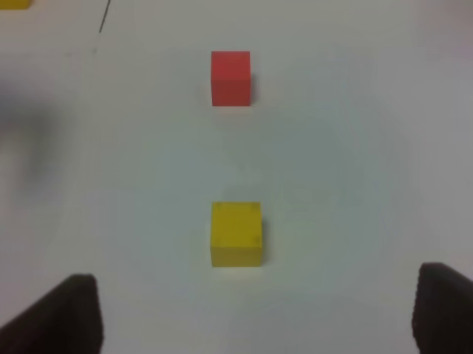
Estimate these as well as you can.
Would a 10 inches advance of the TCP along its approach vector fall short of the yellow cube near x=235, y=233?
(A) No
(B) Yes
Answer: (A)
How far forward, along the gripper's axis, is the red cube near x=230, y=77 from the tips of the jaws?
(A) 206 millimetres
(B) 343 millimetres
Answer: (B)
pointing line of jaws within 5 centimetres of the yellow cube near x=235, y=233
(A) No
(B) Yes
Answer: (A)
